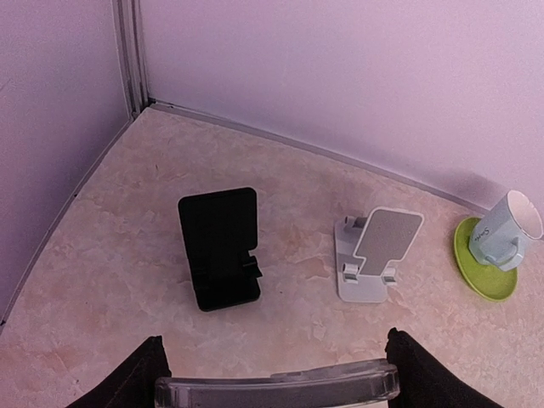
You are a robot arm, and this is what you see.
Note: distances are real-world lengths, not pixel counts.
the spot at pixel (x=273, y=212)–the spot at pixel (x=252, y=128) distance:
175 millimeters
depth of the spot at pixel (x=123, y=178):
385 millimeters
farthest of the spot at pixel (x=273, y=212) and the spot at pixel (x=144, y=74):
the spot at pixel (x=144, y=74)
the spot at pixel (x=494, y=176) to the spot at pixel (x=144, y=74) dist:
645 millimeters
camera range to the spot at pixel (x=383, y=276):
334 millimeters
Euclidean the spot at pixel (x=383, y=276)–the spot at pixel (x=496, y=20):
356 millimeters
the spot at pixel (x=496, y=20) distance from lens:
249 millimeters
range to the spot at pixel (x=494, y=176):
432 millimeters
